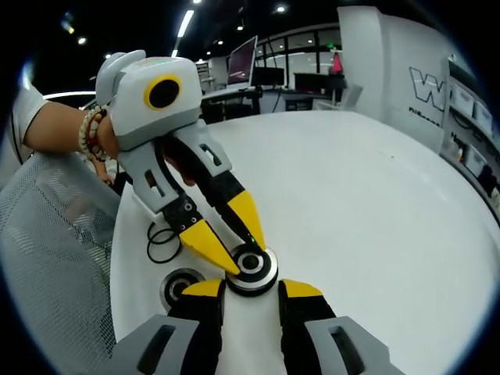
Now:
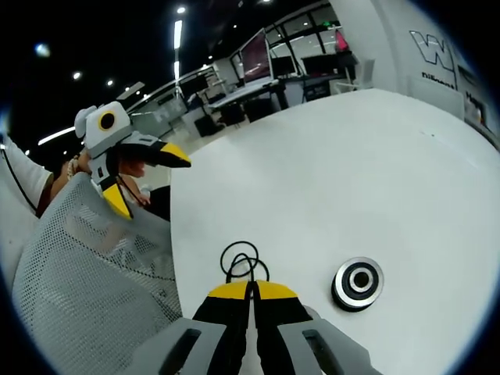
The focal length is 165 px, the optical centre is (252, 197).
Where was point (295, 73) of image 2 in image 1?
[283, 86]
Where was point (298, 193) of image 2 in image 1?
hidden
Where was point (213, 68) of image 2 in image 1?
[208, 64]
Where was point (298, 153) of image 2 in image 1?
[246, 152]
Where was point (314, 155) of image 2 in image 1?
[258, 156]
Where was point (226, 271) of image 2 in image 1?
[152, 237]
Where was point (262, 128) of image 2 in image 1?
[229, 129]
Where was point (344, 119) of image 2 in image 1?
[304, 131]
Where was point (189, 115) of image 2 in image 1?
hidden
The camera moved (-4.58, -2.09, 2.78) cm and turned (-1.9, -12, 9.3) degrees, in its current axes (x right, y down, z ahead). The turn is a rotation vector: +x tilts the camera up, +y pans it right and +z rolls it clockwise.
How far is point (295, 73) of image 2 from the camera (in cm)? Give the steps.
In image 1: (283, 86)
Lens distortion: too large to triangulate
Estimated depth ≈ 210.7 cm
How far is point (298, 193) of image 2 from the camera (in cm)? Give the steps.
In image 1: hidden, so can't triangulate
Estimated depth ≈ 21.0 cm
